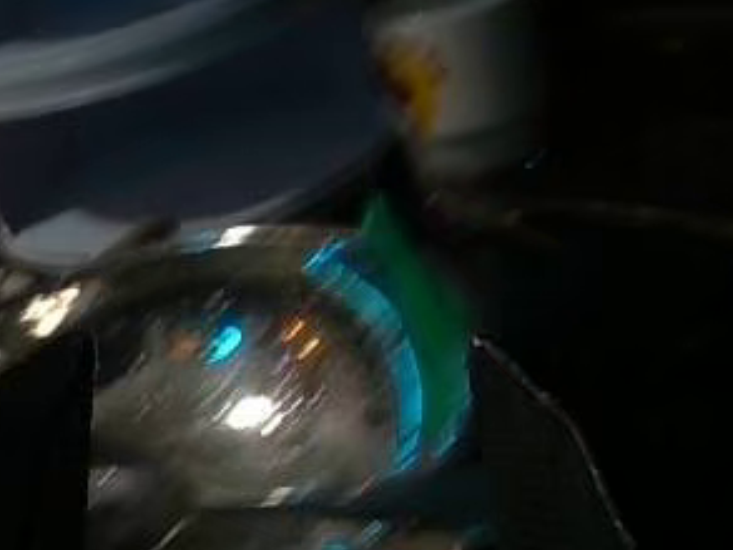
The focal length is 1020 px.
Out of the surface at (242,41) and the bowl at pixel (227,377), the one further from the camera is the surface at (242,41).
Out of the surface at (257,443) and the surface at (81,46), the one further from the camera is the surface at (81,46).
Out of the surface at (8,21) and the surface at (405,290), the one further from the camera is the surface at (8,21).
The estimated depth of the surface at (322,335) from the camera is 251 millimeters.
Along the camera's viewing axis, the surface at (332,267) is 258 millimeters out.
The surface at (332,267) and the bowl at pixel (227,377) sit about 38 millimeters from each other.
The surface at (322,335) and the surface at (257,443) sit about 31 millimeters from each other.
